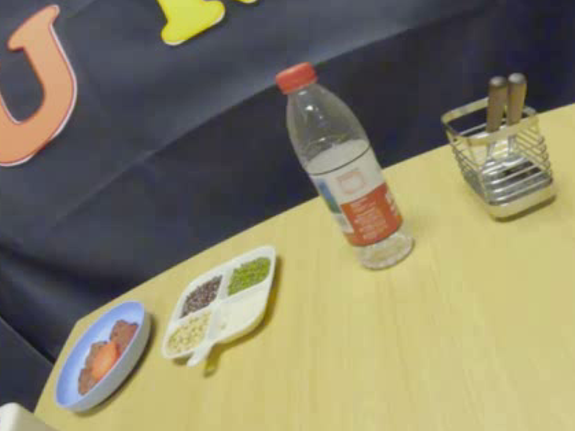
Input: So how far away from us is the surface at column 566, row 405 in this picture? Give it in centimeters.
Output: Approximately 19.8 centimeters.
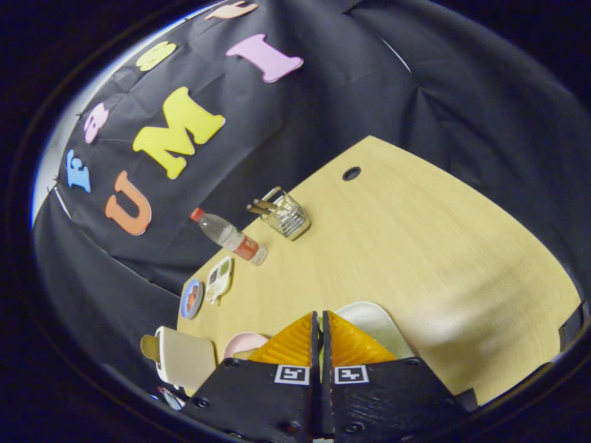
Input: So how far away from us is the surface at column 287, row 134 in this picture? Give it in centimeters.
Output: Approximately 69.3 centimeters.
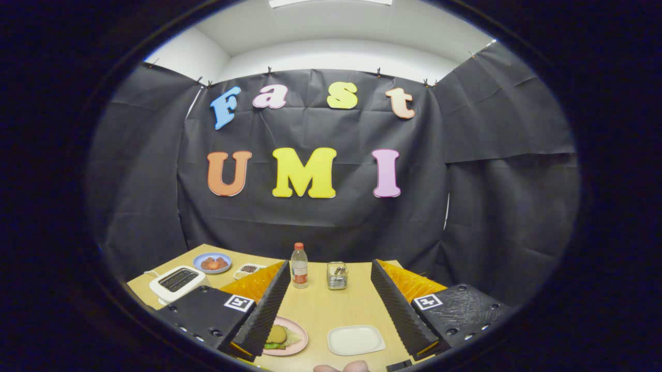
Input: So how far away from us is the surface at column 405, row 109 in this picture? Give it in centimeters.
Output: Approximately 93.8 centimeters.
